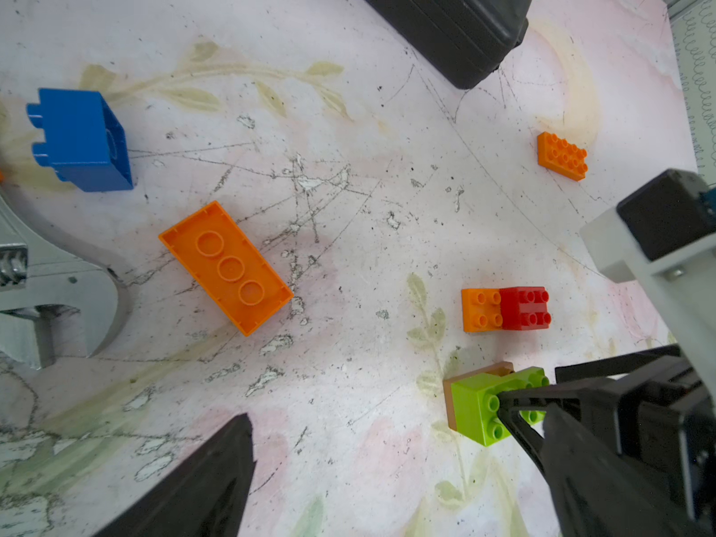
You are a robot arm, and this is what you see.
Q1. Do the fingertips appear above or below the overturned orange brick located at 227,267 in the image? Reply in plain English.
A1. In the image, the fingertips are below the overturned orange brick located at 227,267.

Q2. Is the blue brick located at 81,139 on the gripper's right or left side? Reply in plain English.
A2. Relative to my fingers, the blue brick located at 81,139 is on my left.

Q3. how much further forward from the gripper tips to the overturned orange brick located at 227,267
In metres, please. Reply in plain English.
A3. Along where the gripper points, the separation between its tips and the overturned orange brick located at 227,267 is 0.080 metres.

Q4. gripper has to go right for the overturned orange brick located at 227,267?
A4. no

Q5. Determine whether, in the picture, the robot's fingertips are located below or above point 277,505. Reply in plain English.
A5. The robot's fingertips appear above point 277,505 in the picture.

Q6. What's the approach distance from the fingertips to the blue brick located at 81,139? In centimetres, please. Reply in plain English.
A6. Ignoring sideways offset, the blue brick located at 81,139 is ahead of the fingertips along the tool axis by 7.2 centimetres.

